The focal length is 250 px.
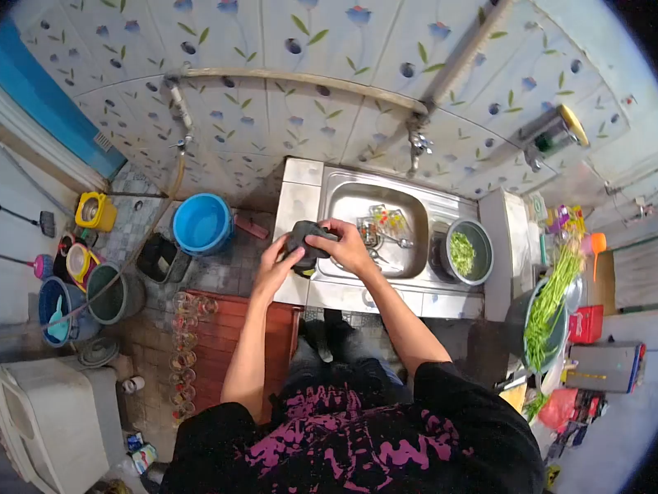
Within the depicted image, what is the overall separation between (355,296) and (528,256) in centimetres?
70.5

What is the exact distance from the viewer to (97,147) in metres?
1.147

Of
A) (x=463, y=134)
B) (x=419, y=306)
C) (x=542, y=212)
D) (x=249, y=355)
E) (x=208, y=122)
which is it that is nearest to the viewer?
(x=249, y=355)

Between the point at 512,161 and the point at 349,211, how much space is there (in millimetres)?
625

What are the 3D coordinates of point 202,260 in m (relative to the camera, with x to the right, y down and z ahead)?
(-0.742, 0.077, 1.354)

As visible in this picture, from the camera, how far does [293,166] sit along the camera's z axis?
822 millimetres

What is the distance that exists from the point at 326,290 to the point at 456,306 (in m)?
0.490

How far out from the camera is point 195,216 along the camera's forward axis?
3.934 feet

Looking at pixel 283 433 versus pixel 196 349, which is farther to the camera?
pixel 196 349

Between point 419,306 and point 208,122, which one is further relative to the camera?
point 419,306

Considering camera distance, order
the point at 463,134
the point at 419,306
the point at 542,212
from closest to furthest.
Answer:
the point at 463,134
the point at 419,306
the point at 542,212

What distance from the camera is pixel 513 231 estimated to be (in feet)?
2.483

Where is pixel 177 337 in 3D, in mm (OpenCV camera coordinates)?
(-496, 297, 686)

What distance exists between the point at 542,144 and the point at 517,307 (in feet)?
1.811

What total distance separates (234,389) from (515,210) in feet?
3.464

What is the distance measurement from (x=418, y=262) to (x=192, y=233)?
1.146 meters

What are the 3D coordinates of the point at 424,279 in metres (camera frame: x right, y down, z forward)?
(0.341, 0.114, 0.852)

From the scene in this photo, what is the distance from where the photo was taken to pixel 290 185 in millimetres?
813

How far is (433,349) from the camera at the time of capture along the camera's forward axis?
1.242ft

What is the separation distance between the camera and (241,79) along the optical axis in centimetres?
49.3

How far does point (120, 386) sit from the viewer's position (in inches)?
37.23

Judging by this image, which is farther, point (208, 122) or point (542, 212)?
point (542, 212)

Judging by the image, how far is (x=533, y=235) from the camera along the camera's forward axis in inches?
46.98
